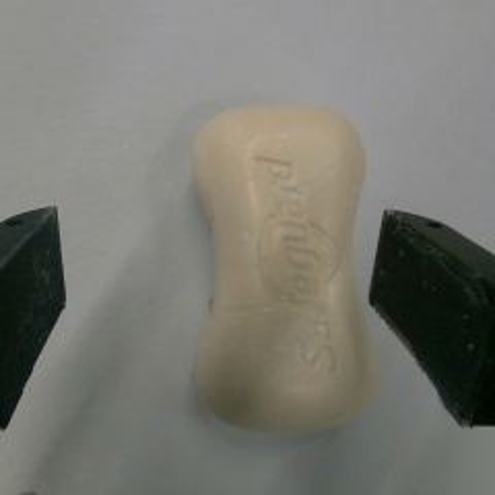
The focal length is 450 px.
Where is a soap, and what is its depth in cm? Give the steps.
Location: (285, 357)
Edge pixels: (285, 106), (285, 430)
Apparent size = 430 - 106 = 324 px
Real size ≈ 8.8 cm
Distance = focal length * real size / apparent size = 450 * 8.8 / 324 = 12.2 cm
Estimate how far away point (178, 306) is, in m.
0.147
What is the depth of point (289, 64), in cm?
15.8
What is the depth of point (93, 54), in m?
0.155
